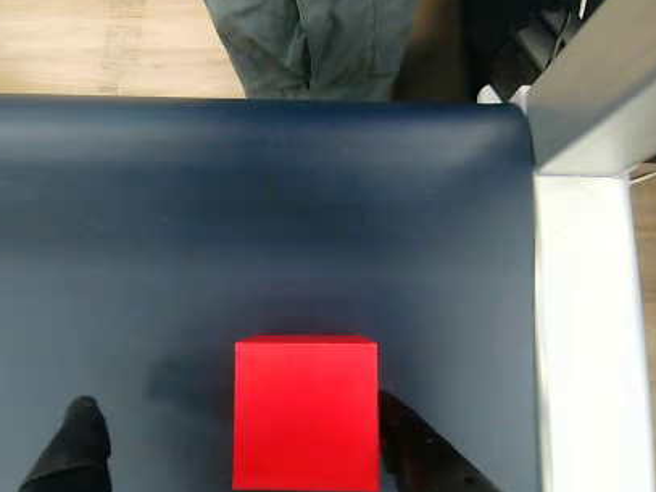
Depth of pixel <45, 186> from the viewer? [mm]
153

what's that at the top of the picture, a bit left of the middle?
it looks like the legs of someone wearing dark grey-green trousers.

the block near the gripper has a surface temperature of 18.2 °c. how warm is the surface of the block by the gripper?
the block's surface is at 18.2 °c.

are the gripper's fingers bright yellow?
no, they're black

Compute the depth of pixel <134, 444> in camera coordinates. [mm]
143

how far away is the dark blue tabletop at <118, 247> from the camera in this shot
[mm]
153

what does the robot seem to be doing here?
it seems to be picking up or placing a block on a conveyor-like surface.

